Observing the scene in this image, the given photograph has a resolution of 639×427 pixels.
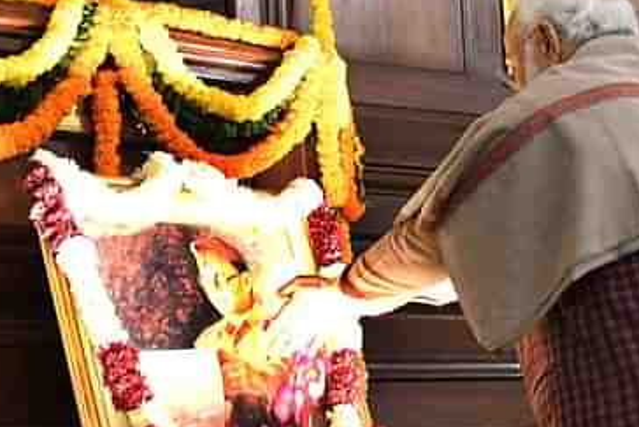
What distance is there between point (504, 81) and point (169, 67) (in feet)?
3.98

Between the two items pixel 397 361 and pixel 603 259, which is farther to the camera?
pixel 397 361

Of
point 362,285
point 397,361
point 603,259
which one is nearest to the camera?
point 603,259

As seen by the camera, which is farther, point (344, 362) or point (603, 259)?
point (344, 362)

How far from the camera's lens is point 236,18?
3980mm

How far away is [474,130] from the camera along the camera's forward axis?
253cm

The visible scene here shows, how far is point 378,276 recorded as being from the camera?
9.40 feet

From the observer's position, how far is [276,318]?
3345 mm

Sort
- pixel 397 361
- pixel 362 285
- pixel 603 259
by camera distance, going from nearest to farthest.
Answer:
pixel 603 259
pixel 362 285
pixel 397 361

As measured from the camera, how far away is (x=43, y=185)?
10.4ft

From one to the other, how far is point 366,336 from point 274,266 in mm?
650

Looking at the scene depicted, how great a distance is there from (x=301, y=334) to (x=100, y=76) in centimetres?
69

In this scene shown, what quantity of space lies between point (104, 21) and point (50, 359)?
72 centimetres

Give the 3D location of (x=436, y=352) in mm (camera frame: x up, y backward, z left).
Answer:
(-355, -4100, -299)

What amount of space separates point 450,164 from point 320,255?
1.01m

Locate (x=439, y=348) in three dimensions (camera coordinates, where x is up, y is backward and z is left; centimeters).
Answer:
(-35, -411, -31)

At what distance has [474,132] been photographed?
99.3 inches

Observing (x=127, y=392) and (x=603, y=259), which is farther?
(x=127, y=392)

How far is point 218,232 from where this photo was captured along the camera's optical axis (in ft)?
11.1

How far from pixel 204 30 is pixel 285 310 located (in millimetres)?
692

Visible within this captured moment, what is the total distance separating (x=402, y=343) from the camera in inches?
160

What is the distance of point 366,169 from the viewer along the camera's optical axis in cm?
411

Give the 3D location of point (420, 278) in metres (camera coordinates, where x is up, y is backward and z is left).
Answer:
(-0.11, -2.80, -0.18)
